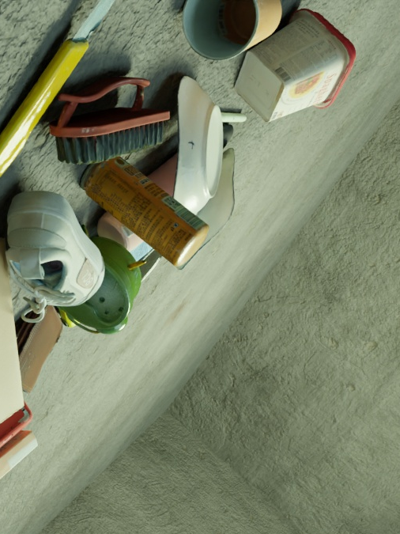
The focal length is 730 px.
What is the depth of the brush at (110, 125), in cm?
68.6
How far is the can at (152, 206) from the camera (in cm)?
80.7
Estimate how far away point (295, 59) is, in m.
0.935
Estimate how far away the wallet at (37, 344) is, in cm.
100.1
